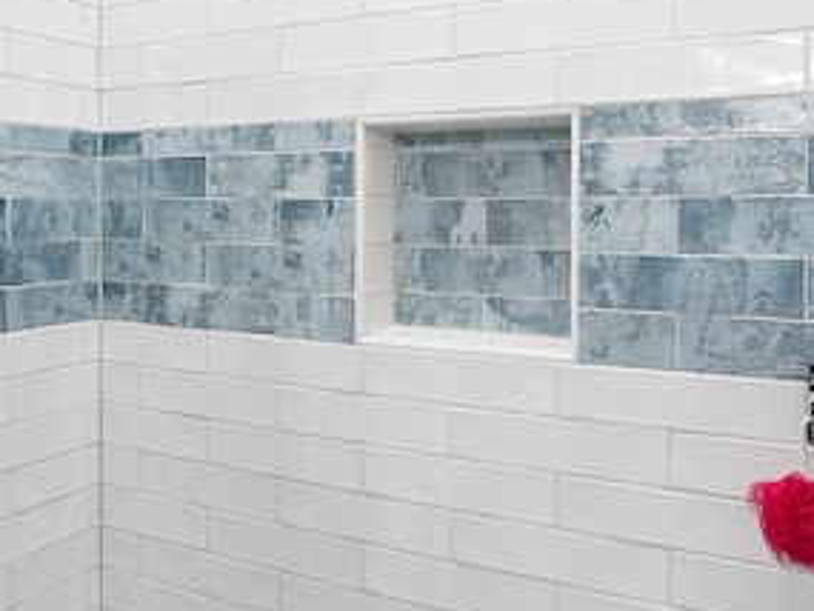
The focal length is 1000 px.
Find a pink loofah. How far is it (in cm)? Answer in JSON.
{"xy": [804, 521], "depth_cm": 104.1}
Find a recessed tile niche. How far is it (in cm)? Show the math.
Position in the image: (469, 232)
Endpoints: (461, 121), (481, 346)
Span in the image = √((481 - 461)² + (346 - 121)²) = 226 px
Actual span ≈ 30.9 cm
Distance = focal length × actual span / span in the image = 1000 × 30.9 / 226 = 136.7 cm
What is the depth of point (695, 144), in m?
1.136
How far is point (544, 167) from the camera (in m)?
1.311
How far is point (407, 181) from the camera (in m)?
1.412
